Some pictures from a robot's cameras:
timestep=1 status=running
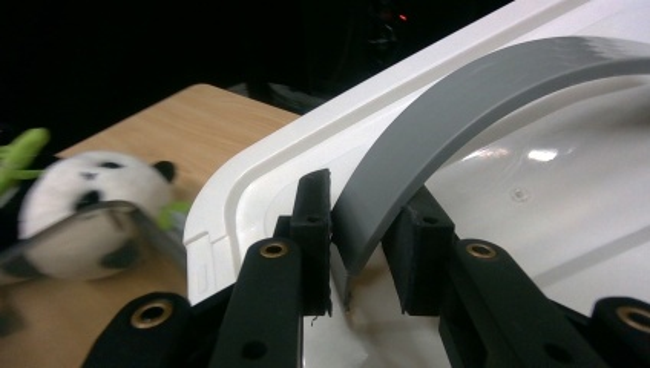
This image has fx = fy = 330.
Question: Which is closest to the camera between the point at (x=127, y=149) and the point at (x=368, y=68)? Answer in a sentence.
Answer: Of the point at (x=127, y=149) and the point at (x=368, y=68), nearest the camera position is the point at (x=127, y=149).

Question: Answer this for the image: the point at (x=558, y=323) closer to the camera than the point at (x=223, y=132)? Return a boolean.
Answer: true

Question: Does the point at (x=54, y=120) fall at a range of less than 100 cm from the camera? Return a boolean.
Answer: true

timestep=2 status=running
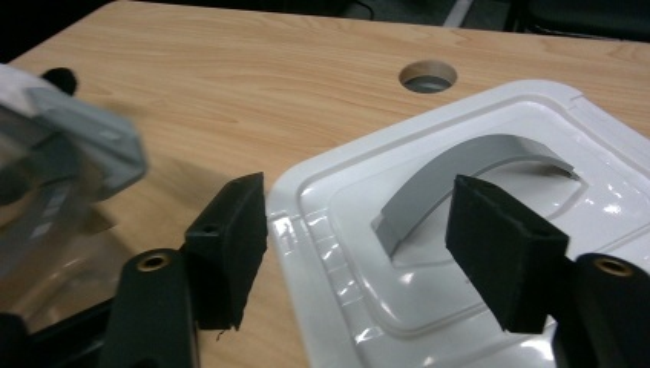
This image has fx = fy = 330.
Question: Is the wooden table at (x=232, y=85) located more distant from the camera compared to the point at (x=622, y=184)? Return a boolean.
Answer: true

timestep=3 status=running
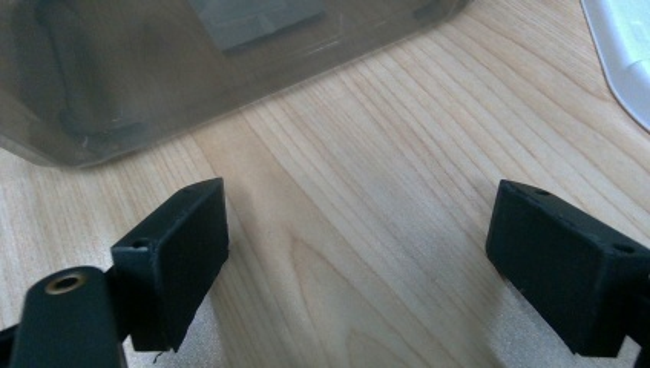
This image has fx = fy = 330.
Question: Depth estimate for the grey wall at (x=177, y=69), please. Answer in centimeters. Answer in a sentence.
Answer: The camera depth at the grey wall at (x=177, y=69) is 14 cm.

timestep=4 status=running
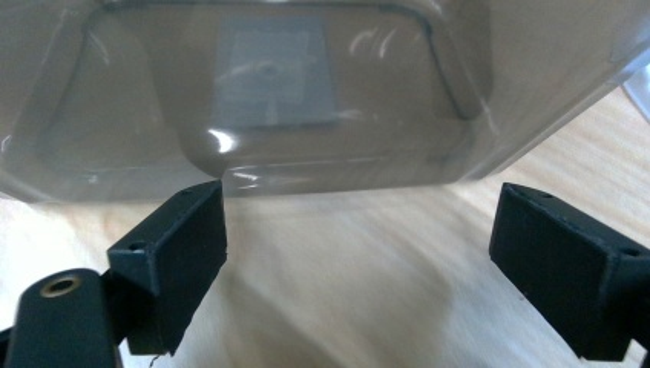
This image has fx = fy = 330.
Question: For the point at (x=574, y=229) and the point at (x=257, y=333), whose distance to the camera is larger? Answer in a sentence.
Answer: Comparing the point at (x=257, y=333) and the point at (x=574, y=229), the more distant object is the point at (x=257, y=333).

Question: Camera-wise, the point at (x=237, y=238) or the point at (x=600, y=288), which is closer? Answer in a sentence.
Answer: For the point at (x=237, y=238) versus the point at (x=600, y=288), closer to the camera is the point at (x=600, y=288).

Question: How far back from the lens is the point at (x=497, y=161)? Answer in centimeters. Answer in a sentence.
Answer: The estimated depth of the point at (x=497, y=161) from the camera is 13 cm.

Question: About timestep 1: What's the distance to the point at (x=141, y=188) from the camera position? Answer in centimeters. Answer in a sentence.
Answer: The camera is separated from the point at (x=141, y=188) by 33 cm.

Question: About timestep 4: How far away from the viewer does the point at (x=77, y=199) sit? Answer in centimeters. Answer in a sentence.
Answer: The camera sees the point at (x=77, y=199) at a depth of 10 cm.

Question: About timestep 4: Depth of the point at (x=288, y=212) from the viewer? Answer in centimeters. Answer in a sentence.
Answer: The distance between the lens and the point at (x=288, y=212) is 12 cm.

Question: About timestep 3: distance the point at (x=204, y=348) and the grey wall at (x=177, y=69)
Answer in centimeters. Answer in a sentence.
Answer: distance from the point at (x=204, y=348) to the grey wall at (x=177, y=69) is roughly 11 cm

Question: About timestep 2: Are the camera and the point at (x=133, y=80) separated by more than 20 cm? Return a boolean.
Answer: true

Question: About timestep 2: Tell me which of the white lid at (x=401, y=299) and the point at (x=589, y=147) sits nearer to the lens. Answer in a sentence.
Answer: Of the point at (x=589, y=147) and the white lid at (x=401, y=299), the one nearer the lens is the white lid at (x=401, y=299).

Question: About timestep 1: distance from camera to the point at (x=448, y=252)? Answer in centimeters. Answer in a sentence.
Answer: Judging by eye, the point at (x=448, y=252) is 7 cm from the camera.

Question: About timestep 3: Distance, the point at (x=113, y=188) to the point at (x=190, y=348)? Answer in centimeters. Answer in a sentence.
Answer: The vector from the point at (x=113, y=188) to the point at (x=190, y=348) has a length of 6 cm.

